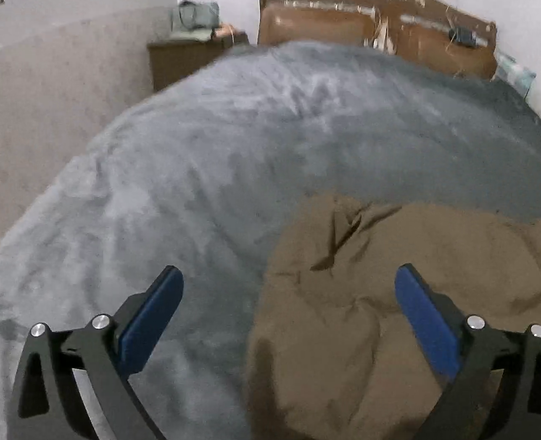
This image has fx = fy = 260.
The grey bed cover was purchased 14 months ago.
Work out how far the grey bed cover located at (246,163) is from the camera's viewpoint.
46.6 cm
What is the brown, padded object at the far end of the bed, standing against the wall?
It is the headboard of the bed.
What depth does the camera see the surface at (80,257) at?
28.4 cm
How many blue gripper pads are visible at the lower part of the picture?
Two pads
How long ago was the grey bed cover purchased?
14 months ago
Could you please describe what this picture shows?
A two-fingered gripper is held over a bed with a grey cover, on which a brown, puffy fabric item is lying, with a brown headboard and a small dark cabinet in the background.
